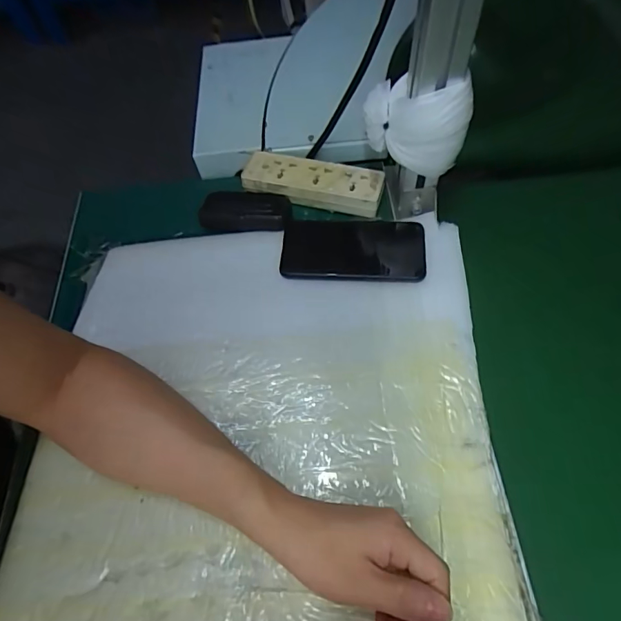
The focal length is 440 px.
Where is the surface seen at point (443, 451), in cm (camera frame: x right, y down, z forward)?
(11.6, 12.3, 37.9)

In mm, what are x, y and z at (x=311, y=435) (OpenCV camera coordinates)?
(1, 114, 397)

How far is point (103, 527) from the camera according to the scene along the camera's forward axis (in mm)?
375

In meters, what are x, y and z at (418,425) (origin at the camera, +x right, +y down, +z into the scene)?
(0.097, 0.103, 0.391)

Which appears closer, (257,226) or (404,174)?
(404,174)

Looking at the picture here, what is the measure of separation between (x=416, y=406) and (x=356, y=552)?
152 millimetres

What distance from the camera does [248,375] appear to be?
1.410 feet

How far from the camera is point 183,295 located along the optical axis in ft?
1.58

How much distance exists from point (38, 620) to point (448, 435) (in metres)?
0.36

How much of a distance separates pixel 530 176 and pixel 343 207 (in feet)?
0.91

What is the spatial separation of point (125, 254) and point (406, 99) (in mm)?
354

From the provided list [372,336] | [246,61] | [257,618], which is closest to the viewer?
[257,618]

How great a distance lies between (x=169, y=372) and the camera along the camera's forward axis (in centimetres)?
43.3

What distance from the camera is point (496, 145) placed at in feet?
1.90

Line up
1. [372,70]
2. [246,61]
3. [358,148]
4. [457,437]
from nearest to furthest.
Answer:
[457,437]
[372,70]
[358,148]
[246,61]

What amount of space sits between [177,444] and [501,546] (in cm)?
26.9

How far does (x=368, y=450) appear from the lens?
1.266 ft

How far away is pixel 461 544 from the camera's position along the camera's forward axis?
34.7 cm

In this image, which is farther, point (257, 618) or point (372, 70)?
point (372, 70)

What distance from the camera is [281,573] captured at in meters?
0.35

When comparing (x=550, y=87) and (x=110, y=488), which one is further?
(x=550, y=87)

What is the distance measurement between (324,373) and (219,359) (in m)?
0.11

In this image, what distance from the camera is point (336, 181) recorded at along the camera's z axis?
0.52 metres
